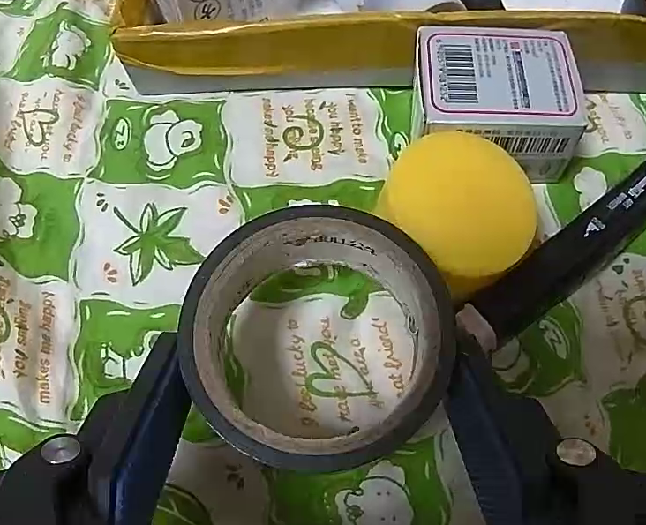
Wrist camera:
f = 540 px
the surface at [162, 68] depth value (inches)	6.5
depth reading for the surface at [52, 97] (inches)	6.6
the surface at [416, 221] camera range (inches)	5.0
